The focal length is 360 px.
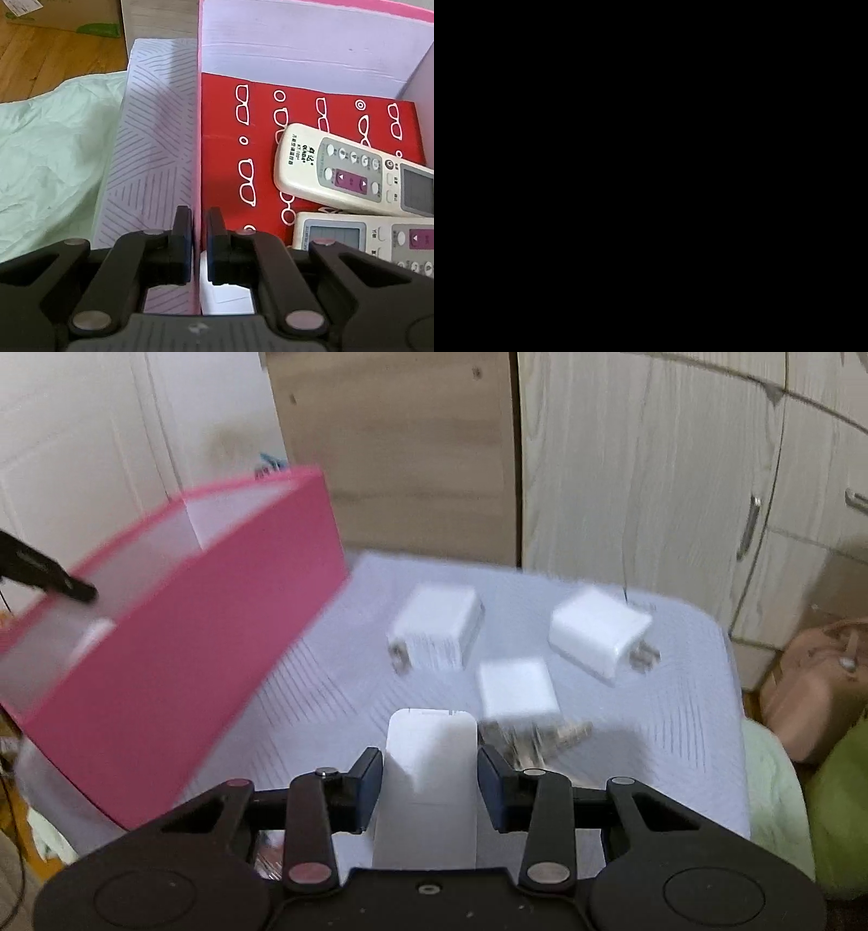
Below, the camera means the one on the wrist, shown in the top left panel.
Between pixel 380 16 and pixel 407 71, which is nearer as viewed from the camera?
pixel 380 16

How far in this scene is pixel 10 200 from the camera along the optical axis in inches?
22.31

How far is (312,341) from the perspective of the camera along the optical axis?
0.195 feet

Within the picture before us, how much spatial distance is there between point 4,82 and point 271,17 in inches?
28.87

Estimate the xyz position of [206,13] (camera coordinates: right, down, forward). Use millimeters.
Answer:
(-6, -111, 231)

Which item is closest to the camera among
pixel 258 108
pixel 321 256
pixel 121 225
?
pixel 321 256

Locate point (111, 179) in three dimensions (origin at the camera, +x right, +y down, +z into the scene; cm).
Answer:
(-7.3, 0.4, 24.7)

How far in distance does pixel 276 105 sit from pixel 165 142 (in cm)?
8.8

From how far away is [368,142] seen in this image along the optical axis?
0.275m

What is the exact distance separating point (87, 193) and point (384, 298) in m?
0.583

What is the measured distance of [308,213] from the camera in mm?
226

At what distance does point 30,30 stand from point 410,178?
92.8 centimetres

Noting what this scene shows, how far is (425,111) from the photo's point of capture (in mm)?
274

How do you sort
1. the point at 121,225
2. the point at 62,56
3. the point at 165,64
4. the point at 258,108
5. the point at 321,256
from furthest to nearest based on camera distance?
the point at 62,56 > the point at 165,64 > the point at 258,108 > the point at 121,225 > the point at 321,256

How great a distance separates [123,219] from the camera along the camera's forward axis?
233mm

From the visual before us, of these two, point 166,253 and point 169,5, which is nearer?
point 166,253

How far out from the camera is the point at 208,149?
0.236 metres

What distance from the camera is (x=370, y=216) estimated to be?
0.726 feet

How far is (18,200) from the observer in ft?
1.868

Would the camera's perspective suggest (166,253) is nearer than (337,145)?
Yes

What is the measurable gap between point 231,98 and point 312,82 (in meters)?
0.077

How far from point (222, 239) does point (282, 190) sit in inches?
5.54

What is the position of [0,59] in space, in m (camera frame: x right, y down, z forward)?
(-0.543, -0.280, 0.754)
